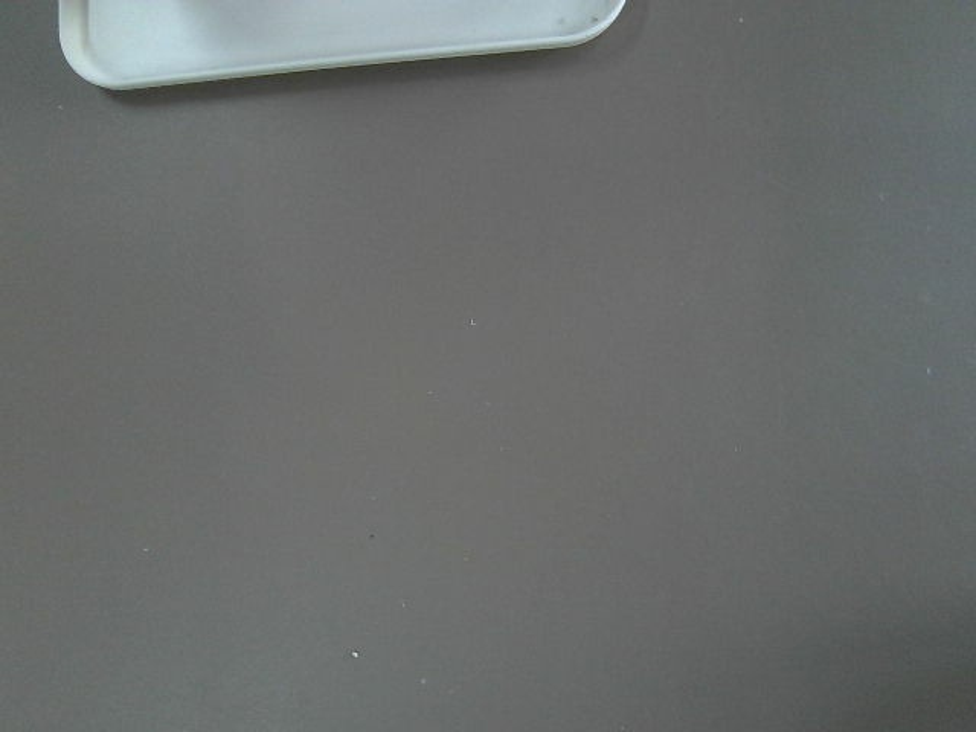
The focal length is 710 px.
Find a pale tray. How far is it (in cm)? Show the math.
Pixel: (336, 40)
Edges: (61, 45), (571, 45)
Span in the image = 571 - 61 = 510 px
True span ~ 27.9 cm
Depth = focal length * true span / span in the image = 710 * 27.9 / 510 = 38.8 cm
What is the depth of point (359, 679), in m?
0.36
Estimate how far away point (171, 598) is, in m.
0.38
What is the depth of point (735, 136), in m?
0.35
